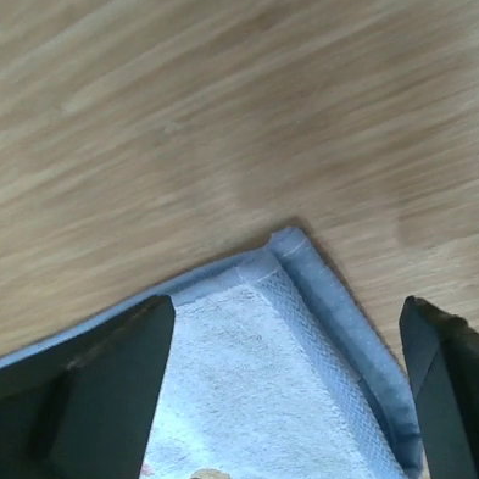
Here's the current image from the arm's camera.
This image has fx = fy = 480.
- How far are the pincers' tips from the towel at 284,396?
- 7.9cm.
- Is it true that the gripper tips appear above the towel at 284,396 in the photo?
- Yes.
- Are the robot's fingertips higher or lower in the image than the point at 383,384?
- Higher.
